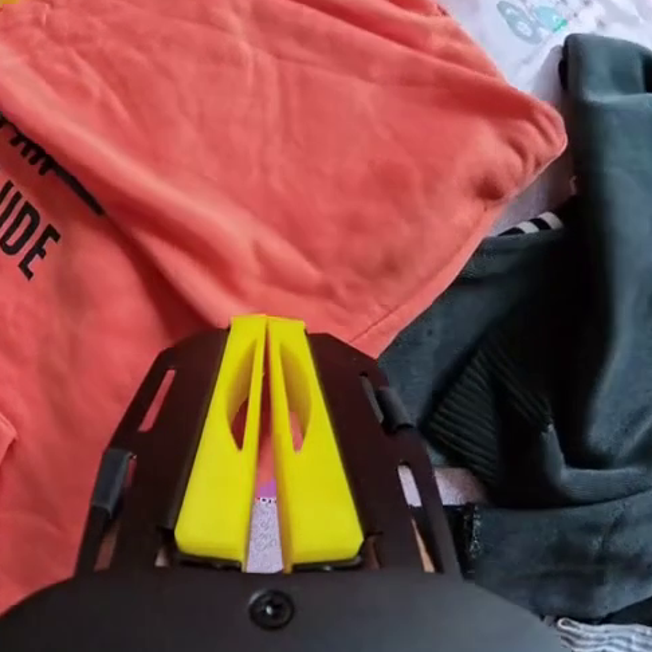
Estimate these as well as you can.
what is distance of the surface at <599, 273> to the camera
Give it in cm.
22.9
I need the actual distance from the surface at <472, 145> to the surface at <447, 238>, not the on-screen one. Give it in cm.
6.3
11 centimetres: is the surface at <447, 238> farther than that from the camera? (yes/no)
Yes
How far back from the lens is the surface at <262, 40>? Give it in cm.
19.1
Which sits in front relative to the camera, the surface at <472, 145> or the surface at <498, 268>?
surface at <472, 145>
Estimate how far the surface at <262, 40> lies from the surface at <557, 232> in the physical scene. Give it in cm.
25.0
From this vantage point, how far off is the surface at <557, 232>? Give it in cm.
26.1
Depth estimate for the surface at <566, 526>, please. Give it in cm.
23.5
